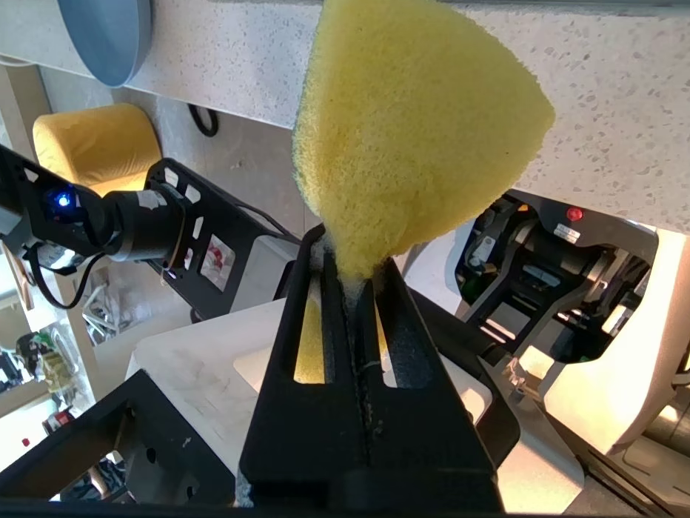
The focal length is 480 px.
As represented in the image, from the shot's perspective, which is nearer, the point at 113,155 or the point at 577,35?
the point at 577,35

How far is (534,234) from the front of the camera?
3.312 feet

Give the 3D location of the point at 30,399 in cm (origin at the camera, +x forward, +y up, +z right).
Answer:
(352.1, -110.9, -248.7)

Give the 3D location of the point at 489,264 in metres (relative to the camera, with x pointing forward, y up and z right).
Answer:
(1.080, -0.011, 0.312)

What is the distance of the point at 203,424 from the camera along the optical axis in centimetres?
24.2

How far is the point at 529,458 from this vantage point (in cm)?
37.7

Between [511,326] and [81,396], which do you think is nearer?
[511,326]

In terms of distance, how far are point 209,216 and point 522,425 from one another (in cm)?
40.2

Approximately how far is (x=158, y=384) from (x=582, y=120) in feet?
0.89

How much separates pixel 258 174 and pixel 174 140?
0.61 m

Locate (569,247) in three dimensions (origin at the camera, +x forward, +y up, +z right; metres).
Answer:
(0.982, 0.022, 0.437)

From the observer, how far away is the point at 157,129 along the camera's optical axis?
2.28 m

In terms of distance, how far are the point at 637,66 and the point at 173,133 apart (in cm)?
224.7

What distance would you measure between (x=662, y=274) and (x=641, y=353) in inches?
6.38

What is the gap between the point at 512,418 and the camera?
39.0 centimetres

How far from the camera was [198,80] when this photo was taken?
0.47 m

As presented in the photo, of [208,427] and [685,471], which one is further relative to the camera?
[685,471]

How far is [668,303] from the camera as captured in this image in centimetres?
85.8

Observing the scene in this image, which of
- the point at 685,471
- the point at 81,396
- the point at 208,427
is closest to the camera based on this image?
the point at 208,427

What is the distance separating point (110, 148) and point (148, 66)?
1.85 metres

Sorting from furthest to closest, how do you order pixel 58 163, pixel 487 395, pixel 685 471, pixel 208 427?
pixel 58 163 → pixel 685 471 → pixel 487 395 → pixel 208 427

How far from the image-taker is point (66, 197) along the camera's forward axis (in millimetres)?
472

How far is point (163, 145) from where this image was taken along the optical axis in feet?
7.51
